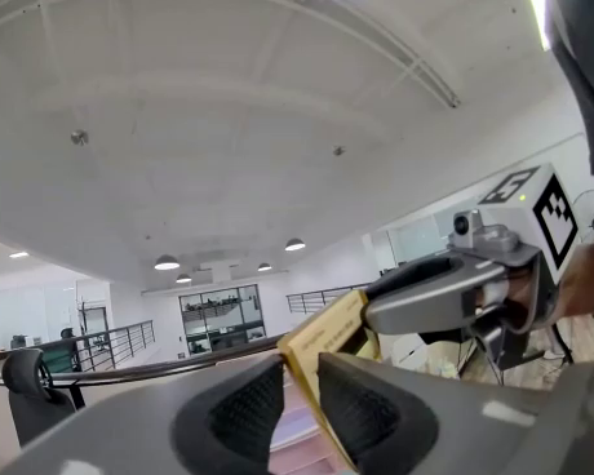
> distance from camera to the calculator at <322, 338>?
A) 0.3 m B) 0.1 m C) 0.2 m
B
> what is distance of the spot at <204, 309> to the camera
A) 3.5 m B) 2.0 m C) 10.6 m D) 6.1 m
D
> How far is the spot at <273, 208> away from the calculator at <322, 338>?
A) 4.7 m B) 2.6 m C) 8.4 m
A
> For this image, determine the depth of the spot at <311, 107>.
A) 2.5 m B) 1.5 m
A
> Is the spot at <172, 238> more distant from the camera than 9 m?
A) Yes B) No
B
> I'm checking: the spot at <273, 208> further than 2 m from the camera?
A) Yes B) No
A
